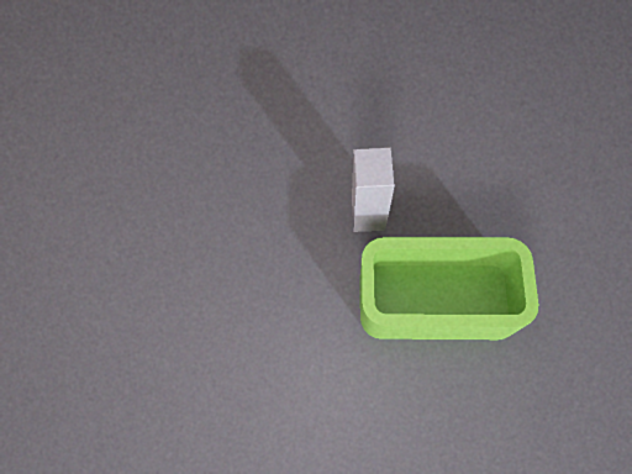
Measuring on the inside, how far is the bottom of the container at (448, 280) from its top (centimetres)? 4
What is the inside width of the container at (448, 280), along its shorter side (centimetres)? 5
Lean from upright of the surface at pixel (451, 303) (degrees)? 90
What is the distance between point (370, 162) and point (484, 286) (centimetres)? 14
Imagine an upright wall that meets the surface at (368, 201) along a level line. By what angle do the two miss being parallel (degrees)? 0
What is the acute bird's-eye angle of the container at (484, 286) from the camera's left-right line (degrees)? 1
